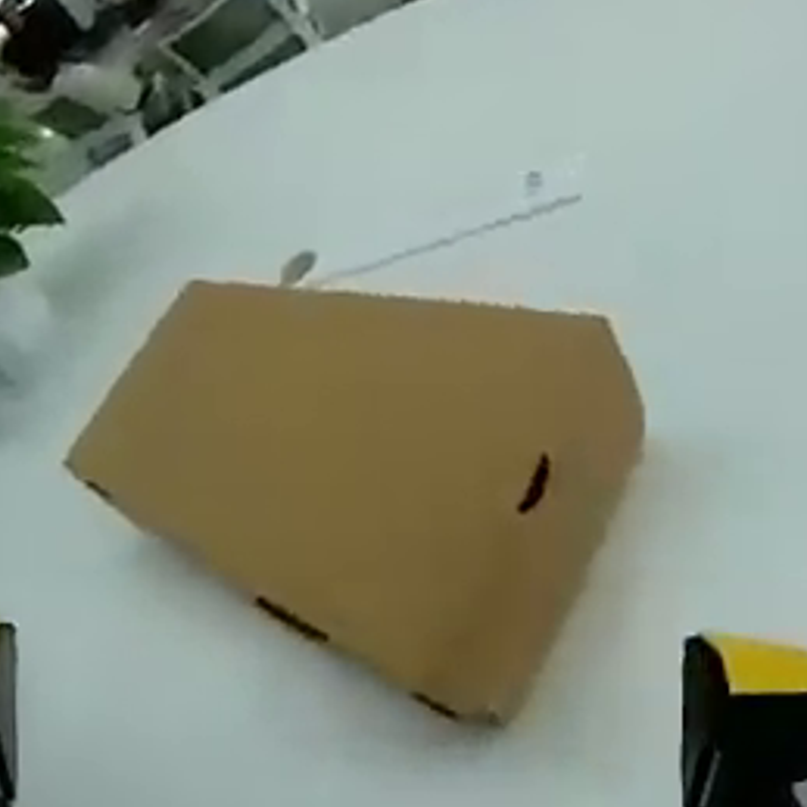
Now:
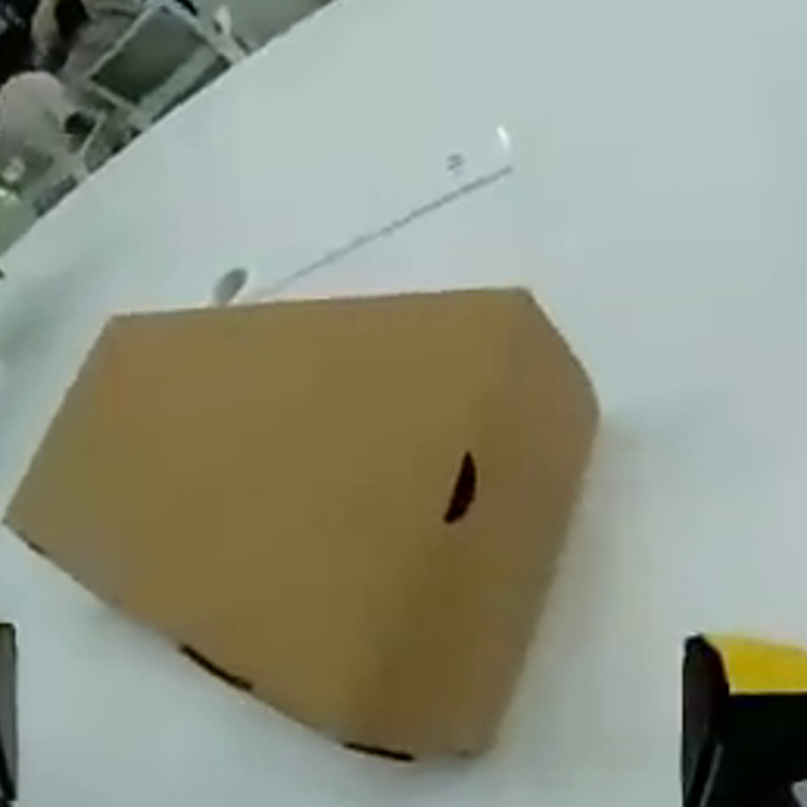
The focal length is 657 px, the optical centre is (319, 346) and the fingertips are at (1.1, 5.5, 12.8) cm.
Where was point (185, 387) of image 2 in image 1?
[269, 361]
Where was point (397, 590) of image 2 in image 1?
[472, 565]
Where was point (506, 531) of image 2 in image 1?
[556, 525]
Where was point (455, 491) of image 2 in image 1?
[530, 485]
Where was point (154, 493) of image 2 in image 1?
[235, 455]
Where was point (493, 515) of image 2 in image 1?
[553, 512]
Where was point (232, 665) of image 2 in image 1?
[308, 616]
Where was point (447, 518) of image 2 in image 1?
[520, 509]
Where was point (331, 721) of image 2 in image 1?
[403, 676]
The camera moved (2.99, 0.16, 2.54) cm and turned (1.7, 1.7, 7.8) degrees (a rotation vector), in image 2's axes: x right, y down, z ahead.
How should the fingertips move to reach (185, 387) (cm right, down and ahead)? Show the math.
Same point in image 1: (269, 361)
Lens distortion: small
Corrected for the turn = (269, 361) rotated by (-1.7, -1.7, -7.8) degrees = (253, 389)
Parallax in x = 253 - 185 = 68 px
Pixels from centre = 253 - 319 = -66 px
Depth = (focal length * move right - pixels from centre * move ahead) / parallax = (657 * 2.99 - (-66) * 2.54) / 68 = (1964.43 - (-167.64)) / 68 = 2132.07 / 68 = 31.4 cm
Right of the camera = (x - centre x) * depth / focal length = (185 - 319) * 31.4 / 657 = -6.4 cm
Down from the camera = (y - centre y) * depth / focal length = (387 - 346) * 31.4 / 657 = 2.0 cm
From the fingertips = (right, down, depth) - fingertips = (-6.4, 2.0, 31.4) - (1.1, 5.5, 12.8) = (-7.5, -3.5, 18.6) cm
Between the fingers? no
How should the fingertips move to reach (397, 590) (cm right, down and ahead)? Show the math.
Same point in image 1: (472, 565)
Lens distortion: too large to triangulate
Depth by eye ≈ 17.4 cm
Right of the camera ≈ 2.2 cm
Down from the camera ≈ 6.8 cm
From the fingertips = (right, down, depth) - fingertips = (2.2, 6.8, 17.4) - (1.1, 5.5, 12.8) = (1.1, 1.3, 4.6) cm
Between the fingers? no
